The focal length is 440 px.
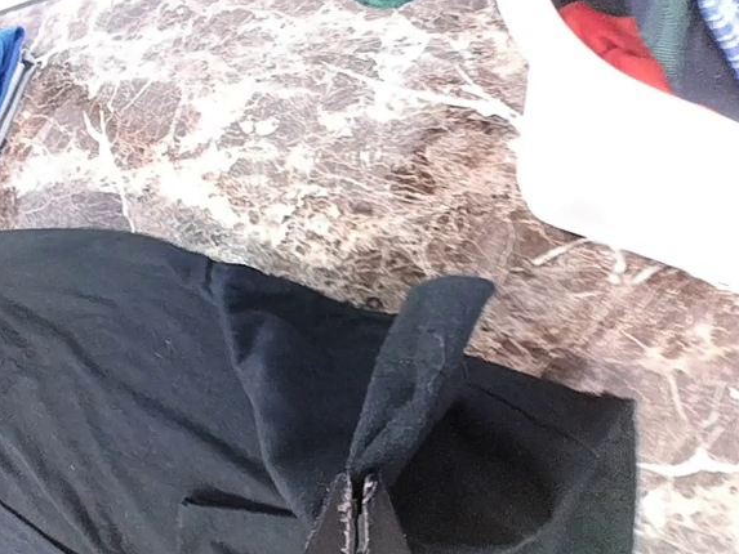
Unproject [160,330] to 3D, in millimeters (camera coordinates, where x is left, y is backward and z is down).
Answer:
(138, -269, 36)

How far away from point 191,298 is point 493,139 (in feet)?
0.702

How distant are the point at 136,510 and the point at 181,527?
0.039 m

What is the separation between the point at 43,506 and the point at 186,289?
0.234 metres

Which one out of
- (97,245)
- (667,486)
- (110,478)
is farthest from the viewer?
(97,245)

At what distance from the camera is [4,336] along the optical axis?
11.68 inches

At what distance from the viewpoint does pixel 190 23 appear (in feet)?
1.031

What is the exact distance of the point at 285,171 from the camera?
0.273 metres

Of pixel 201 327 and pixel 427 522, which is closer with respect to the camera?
pixel 427 522

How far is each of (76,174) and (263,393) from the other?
257mm

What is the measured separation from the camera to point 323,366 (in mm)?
231

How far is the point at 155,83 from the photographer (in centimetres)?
30.9

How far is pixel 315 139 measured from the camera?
0.273 metres

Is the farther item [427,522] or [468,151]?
[468,151]

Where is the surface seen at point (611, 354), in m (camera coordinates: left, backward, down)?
(-0.137, -0.222, 0.045)

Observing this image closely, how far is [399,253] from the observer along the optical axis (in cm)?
25.3

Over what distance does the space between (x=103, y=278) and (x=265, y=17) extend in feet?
0.776

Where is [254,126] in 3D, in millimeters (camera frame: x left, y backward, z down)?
(78, -283, -103)

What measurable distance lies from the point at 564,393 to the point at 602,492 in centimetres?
6.6

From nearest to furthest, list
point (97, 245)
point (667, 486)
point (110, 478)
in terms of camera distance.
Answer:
point (667, 486), point (110, 478), point (97, 245)

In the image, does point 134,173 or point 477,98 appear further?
point 134,173

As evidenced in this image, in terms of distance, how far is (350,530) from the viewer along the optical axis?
0.071 metres

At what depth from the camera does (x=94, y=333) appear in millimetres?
279
